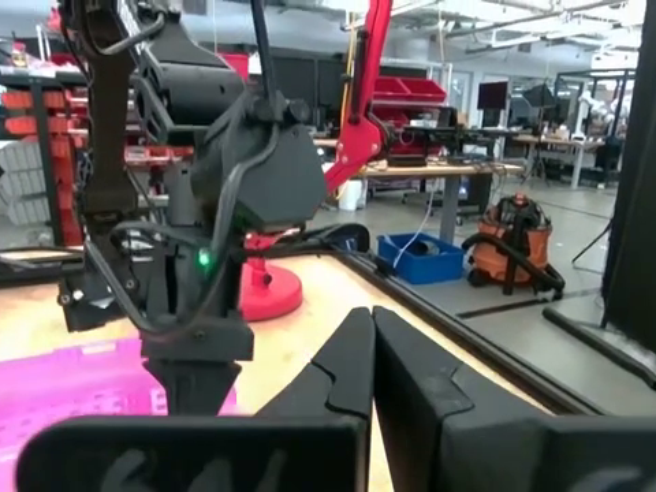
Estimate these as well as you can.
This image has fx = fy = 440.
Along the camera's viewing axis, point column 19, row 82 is 198.7 centimeters out.
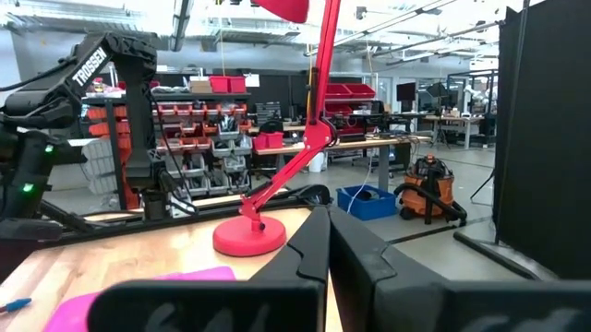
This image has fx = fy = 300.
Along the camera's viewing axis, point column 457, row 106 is 505.2 centimeters out.
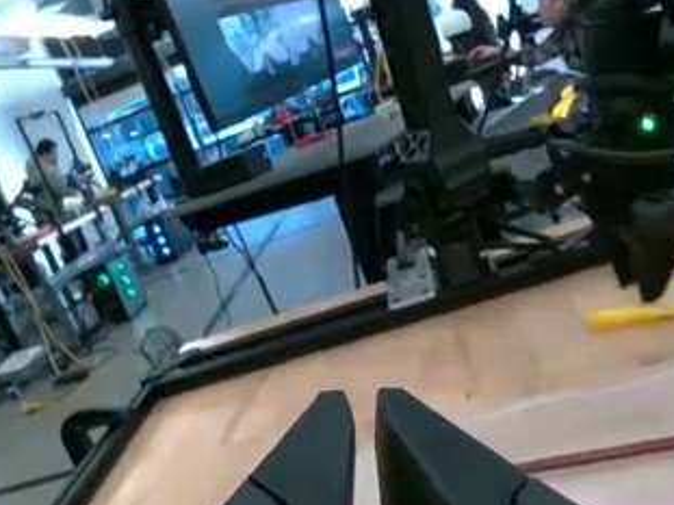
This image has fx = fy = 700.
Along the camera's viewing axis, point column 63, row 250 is 413.1 centimeters out.
